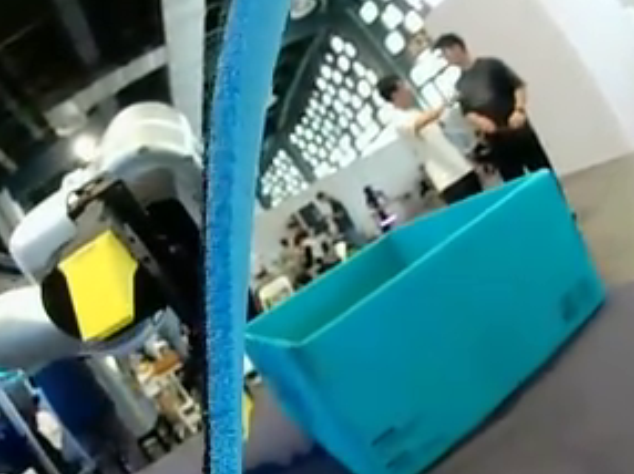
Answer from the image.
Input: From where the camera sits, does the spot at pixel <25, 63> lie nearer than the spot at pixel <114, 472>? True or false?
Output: false
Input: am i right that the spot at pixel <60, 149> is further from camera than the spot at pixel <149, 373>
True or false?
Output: true
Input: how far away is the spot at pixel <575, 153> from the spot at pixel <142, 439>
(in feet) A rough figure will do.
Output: 19
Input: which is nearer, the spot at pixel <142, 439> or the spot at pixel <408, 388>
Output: spot at pixel <408, 388>
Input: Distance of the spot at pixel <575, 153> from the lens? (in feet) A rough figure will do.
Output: 17
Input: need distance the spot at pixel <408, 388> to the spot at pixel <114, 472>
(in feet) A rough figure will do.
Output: 10
